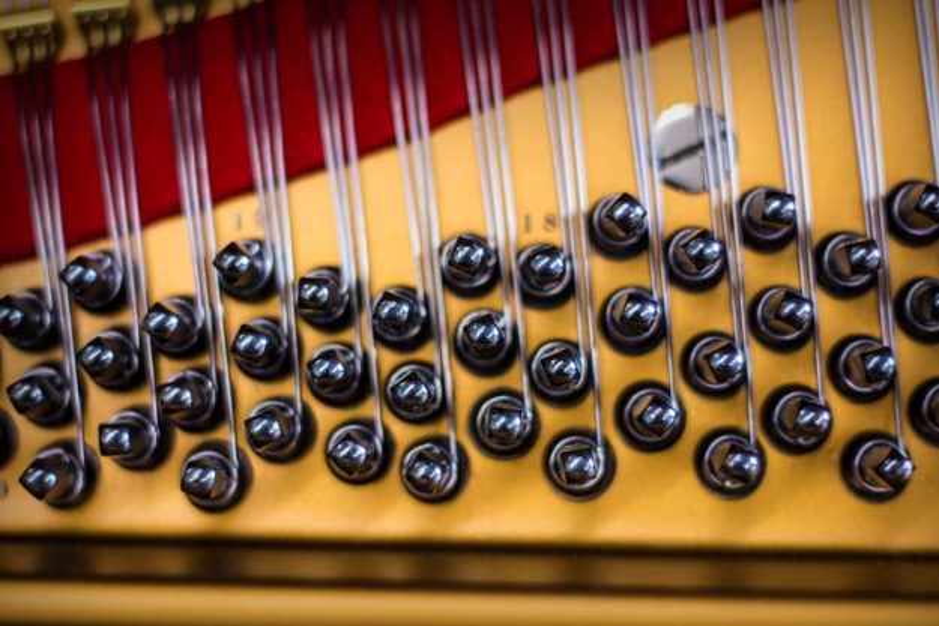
Need depth of the black tuning pin at 60,476 from the camera. [millimetres] A rough figure will do. Use a full sentence.
The black tuning pin at 60,476 lies at roughly 234 mm from the camera.
